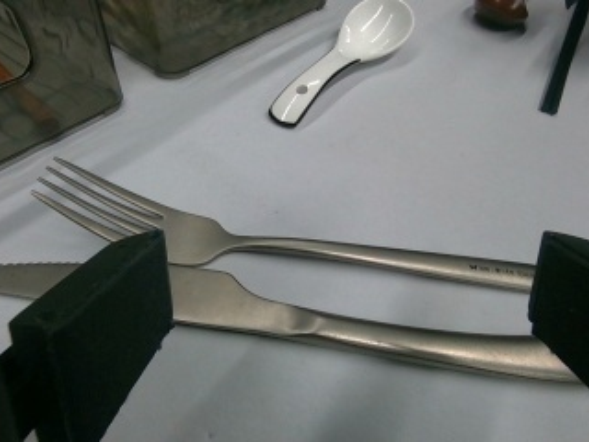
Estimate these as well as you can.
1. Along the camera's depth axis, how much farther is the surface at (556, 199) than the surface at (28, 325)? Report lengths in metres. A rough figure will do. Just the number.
0.13
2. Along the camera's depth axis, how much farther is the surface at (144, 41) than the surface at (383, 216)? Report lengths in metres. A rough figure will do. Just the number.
0.04
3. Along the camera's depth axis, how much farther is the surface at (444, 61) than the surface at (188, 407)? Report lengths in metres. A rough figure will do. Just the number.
0.14
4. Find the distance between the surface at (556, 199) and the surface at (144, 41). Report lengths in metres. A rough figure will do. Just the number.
0.22
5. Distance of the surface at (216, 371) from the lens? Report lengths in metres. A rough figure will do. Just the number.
0.13
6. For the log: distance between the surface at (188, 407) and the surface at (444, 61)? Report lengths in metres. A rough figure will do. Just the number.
0.25
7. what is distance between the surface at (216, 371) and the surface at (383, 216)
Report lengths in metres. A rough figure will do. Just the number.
0.09
